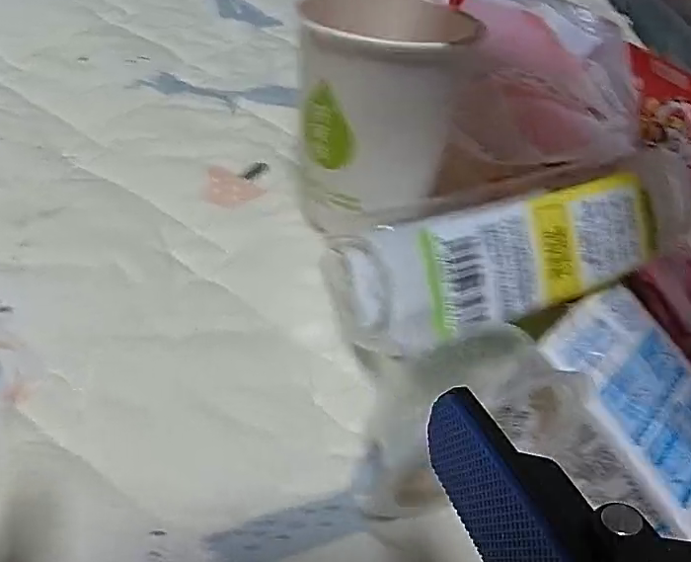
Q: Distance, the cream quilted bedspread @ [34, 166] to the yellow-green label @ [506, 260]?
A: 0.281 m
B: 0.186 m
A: B
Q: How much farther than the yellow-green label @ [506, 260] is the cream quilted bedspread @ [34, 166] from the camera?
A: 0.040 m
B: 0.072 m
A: A
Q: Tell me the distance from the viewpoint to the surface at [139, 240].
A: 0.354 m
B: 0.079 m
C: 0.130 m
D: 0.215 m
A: D
